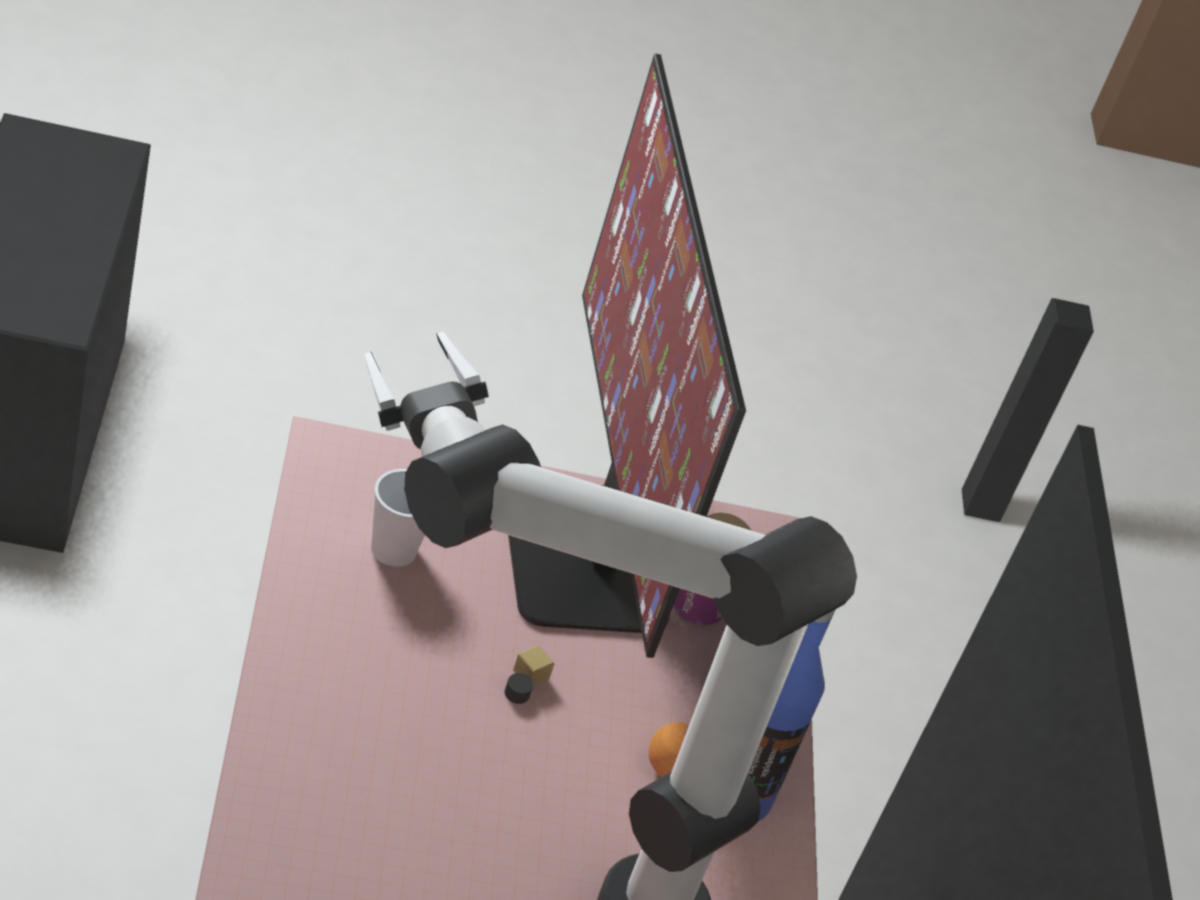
deeper object, the surface at 5,210 vs the monitor at 646,377:
The surface at 5,210.
the cup at 393,522 range from camera:
2.55 meters.
camera depth of the surface at 533,667:
2.51 meters.
range to the cube at 534,665:
2.51 meters.
depth at the surface at 463,795:
2.40 meters.
measured depth of the surface at 510,675:
2.51 meters.
distance camera to the surface at 709,444:
2.24 meters.
the surface at 1131,708 z-depth:
2.41 meters.
